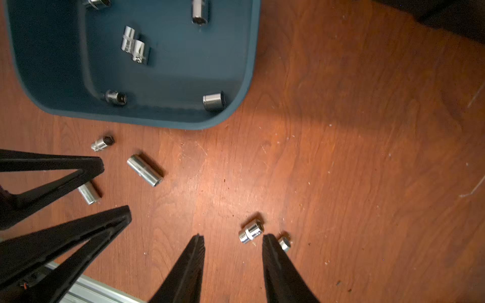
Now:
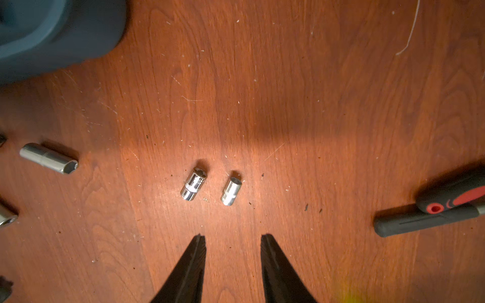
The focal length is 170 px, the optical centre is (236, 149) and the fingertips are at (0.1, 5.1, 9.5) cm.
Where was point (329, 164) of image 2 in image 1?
[370, 257]
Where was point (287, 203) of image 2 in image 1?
[322, 273]
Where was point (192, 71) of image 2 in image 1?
[279, 147]
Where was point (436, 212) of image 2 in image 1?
out of view
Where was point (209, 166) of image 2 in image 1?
[266, 220]
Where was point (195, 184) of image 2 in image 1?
[254, 233]
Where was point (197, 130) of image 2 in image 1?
[267, 190]
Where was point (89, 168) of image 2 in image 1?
[170, 185]
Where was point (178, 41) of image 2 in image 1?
[276, 122]
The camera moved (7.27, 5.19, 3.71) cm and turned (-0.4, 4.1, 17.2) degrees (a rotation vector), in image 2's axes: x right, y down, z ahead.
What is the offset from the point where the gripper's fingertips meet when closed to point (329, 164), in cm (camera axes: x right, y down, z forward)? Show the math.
Match in image 1: (370, 257)
Lens distortion: small, but non-square pixels can throw off triangulation
Depth ≈ 16.8 cm
Right of the camera ≈ 9.2 cm
Down from the camera ≈ 1.3 cm
From the fingertips = (right, down, depth) − fingertips = (9.2, 1.3, 16.8) − (0.1, 5.1, 9.5) = (9.1, -3.8, 7.3) cm
Between the fingers? no
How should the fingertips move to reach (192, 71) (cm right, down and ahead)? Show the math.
Match in image 1: (279, 147)
Lens distortion: small
Corrected for the turn = (279, 147) rotated by (0.4, -4.1, -17.2) degrees = (264, 135)
Shift in x = 264 − 192 = 72 px
Pixels from centre = 264 − 236 = 28 px
Depth = (focal length × move right − pixels from centre × move ahead) ÷ shift = (170 × 7.27 − 28 × 3.71) ÷ 72 = (1235.9 − 103.88) ÷ 72 = 1132.02 ÷ 72 = 15.7 cm
Right of the camera ≈ -4.1 cm
Down from the camera ≈ -6.7 cm
From the fingertips = (right, down, depth) − fingertips = (-4.1, -6.7, 15.7) − (0.1, 5.1, 9.5) = (-4.2, -11.8, 6.2) cm
Between the fingers? no
